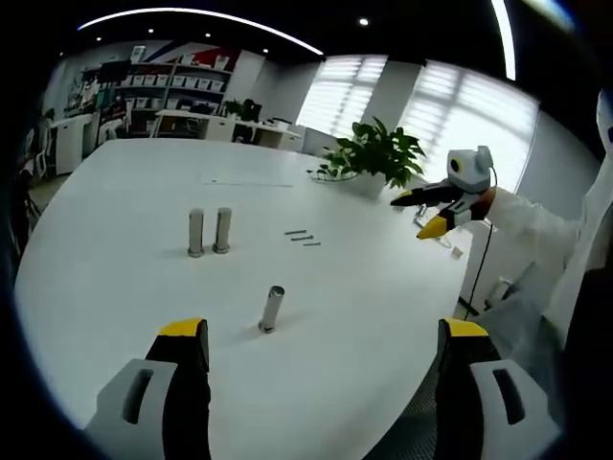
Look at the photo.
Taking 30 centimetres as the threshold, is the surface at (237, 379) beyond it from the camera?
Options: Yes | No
No
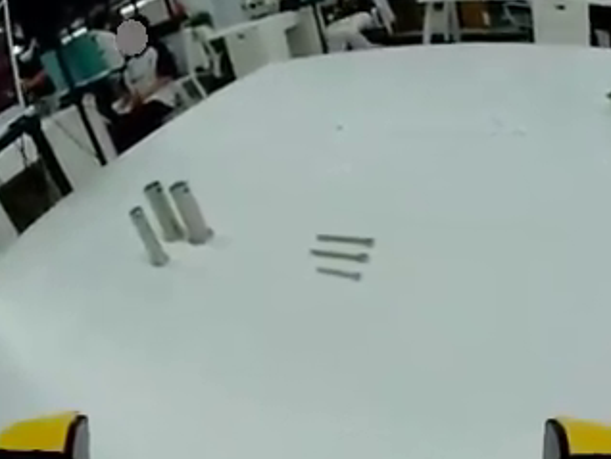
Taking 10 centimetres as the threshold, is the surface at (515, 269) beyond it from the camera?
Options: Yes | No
Yes
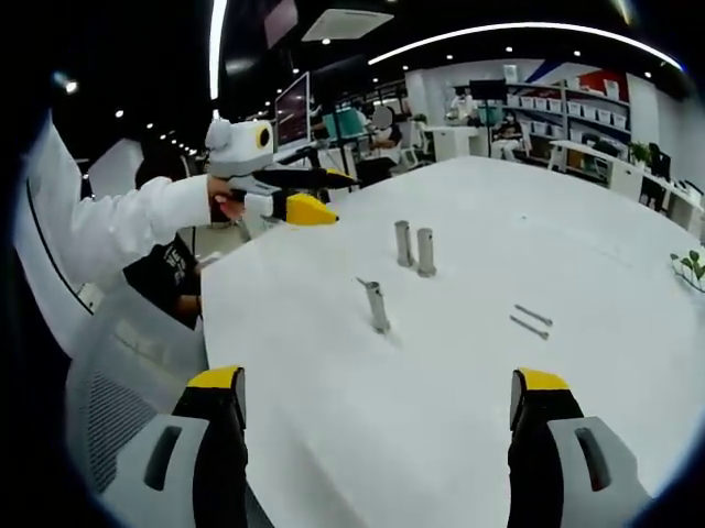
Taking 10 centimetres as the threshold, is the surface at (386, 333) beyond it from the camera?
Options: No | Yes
Yes
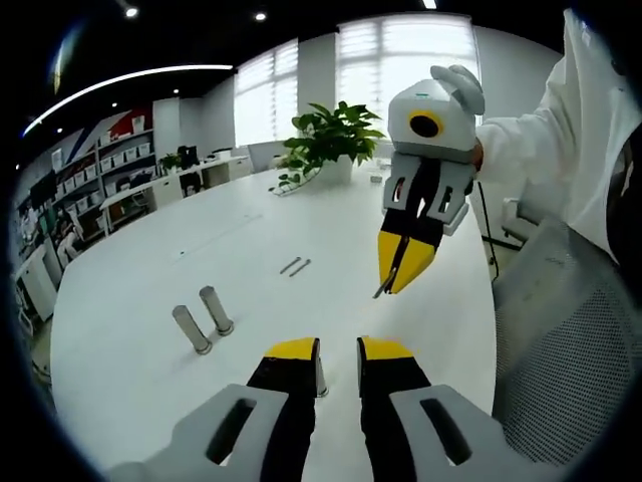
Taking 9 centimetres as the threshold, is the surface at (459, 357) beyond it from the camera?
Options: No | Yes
Yes
